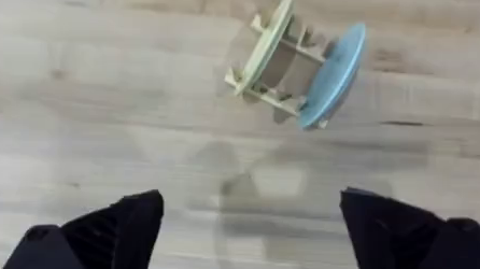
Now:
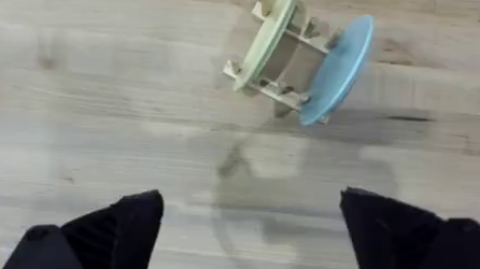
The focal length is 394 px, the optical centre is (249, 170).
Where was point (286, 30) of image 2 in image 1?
[283, 40]
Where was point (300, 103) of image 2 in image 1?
[298, 109]
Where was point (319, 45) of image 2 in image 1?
[315, 54]
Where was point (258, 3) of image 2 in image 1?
[257, 16]
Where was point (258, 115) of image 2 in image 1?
[259, 122]
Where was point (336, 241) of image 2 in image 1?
[336, 243]
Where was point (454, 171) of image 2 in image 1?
[450, 174]
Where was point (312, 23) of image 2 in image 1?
[308, 32]
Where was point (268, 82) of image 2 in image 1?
[267, 89]
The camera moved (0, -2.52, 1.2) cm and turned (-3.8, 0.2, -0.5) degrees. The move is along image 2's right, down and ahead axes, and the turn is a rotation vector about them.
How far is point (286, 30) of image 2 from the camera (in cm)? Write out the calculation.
Match in image 1: (283, 40)
Lens distortion: small
Without the rotation = (283, 40) rotated by (3.8, -0.2, 0.5) degrees = (284, 11)
Shift in y = 11 − 30 = -19 px
Pixels from centre = 11 − 170 = -159 px
Depth = (focal length × move down − pixels from centre × move ahead) ÷ shift = (394 × (-2.52) − (-159) × 1.2) ÷ (-19) = (-992.88 − (-190.8)) ÷ (-19) = -802.08 ÷ (-19) = 42.2 cm
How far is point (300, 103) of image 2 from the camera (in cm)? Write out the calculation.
Match in image 1: (298, 109)
Lens distortion: small
Without the rotation = (298, 109) rotated by (3.8, -0.2, 0.5) degrees = (298, 82)
Shift in y = 82 − 103 = -21 px
Pixels from centre = 82 − 170 = -88 px
Depth = (focal length × move down − pixels from centre × move ahead) ÷ shift = (394 × (-2.52) − (-88) × 1.2) ÷ (-21) = (-992.88 − (-105.6)) ÷ (-21) = -887.28 ÷ (-21) = 42.3 cm
